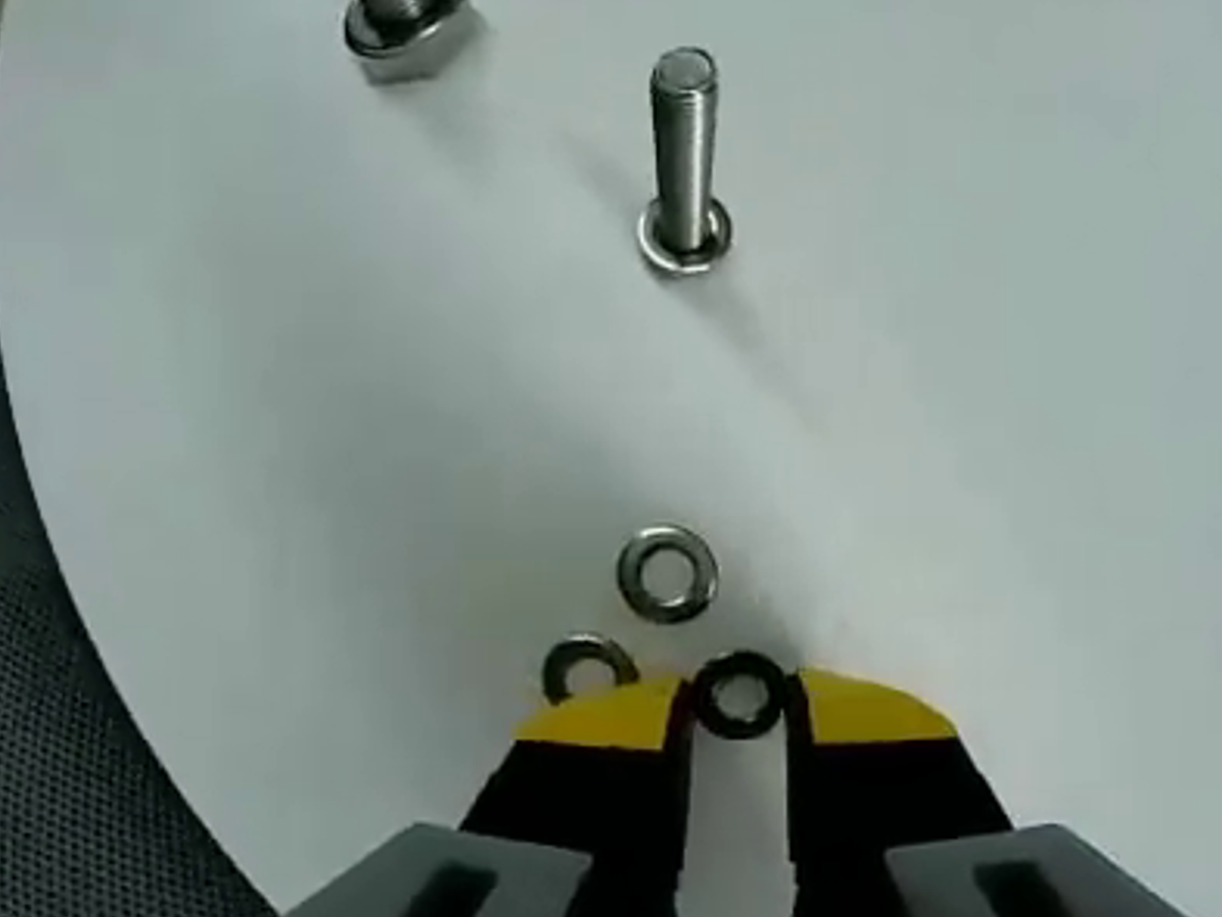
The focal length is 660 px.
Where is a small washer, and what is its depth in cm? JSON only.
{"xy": [663, 539], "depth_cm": 12.6}
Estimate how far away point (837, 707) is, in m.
0.089
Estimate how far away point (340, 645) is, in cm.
11.9
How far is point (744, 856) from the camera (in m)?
0.113
